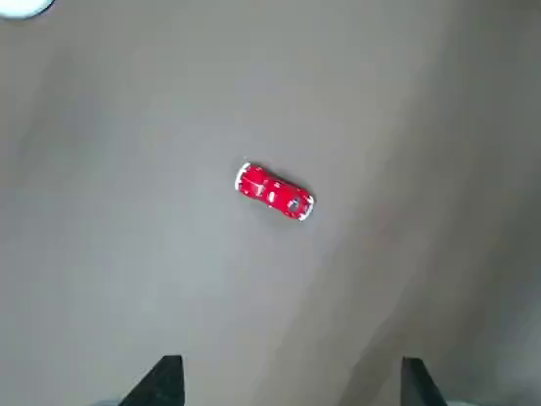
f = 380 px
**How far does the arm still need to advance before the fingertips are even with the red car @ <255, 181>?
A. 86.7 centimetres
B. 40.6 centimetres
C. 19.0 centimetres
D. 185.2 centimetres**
B

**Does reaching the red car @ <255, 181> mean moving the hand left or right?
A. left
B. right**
A

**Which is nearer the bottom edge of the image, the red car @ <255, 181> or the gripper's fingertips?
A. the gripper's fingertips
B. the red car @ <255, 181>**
A

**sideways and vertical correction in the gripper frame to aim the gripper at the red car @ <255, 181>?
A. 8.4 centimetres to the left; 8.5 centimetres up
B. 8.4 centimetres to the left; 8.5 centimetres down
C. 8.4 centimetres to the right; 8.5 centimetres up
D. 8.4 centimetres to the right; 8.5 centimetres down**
A

